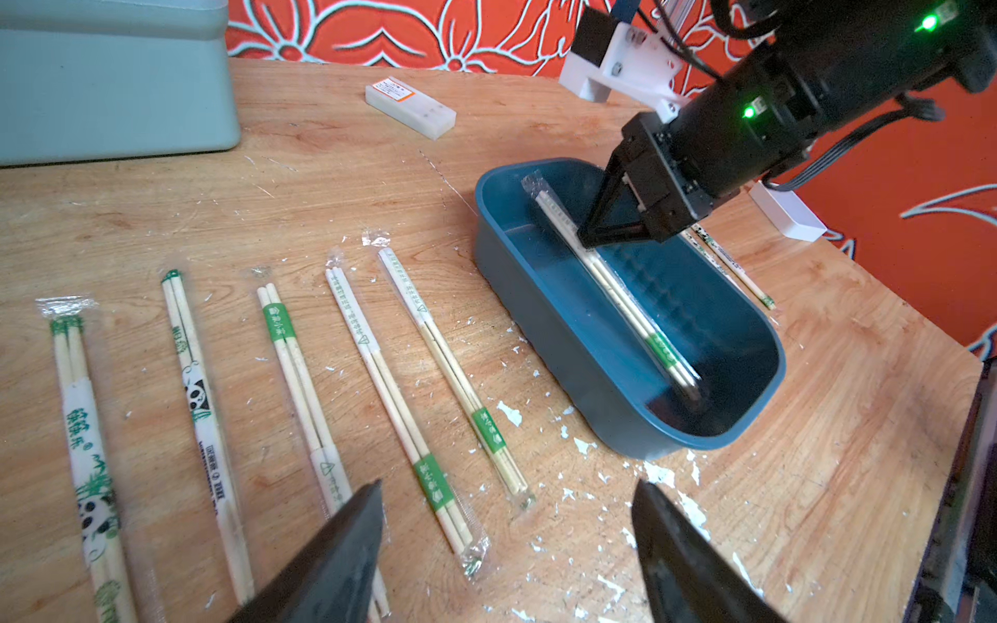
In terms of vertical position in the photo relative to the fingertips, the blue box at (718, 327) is further up.
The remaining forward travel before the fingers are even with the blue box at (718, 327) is 19.5 cm.
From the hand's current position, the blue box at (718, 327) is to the right.
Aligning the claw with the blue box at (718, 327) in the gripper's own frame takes 18.4 cm to the right and 6.6 cm down.
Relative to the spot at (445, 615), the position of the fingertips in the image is higher.
